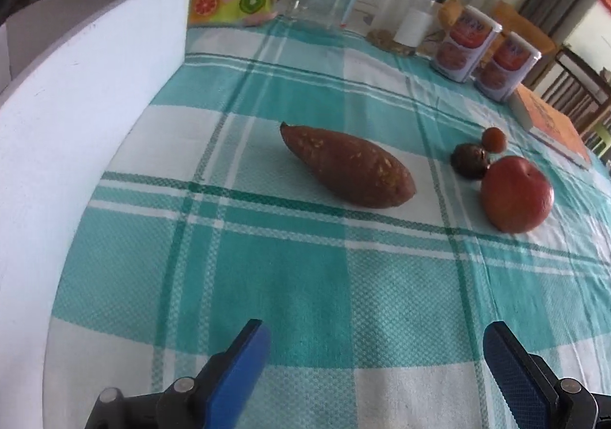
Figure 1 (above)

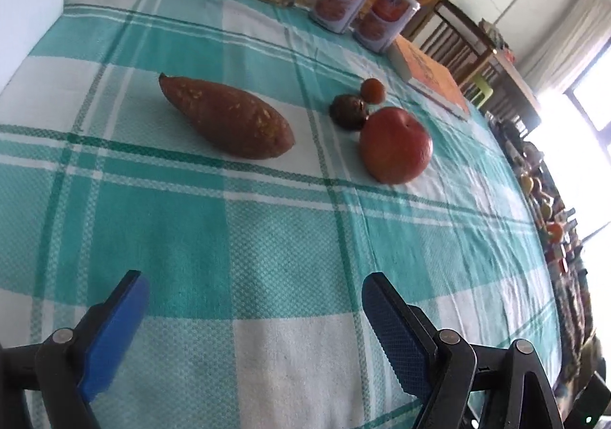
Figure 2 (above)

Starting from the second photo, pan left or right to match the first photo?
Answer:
Left.
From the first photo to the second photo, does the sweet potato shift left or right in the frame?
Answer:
Left.
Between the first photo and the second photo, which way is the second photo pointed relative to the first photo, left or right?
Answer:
Right.
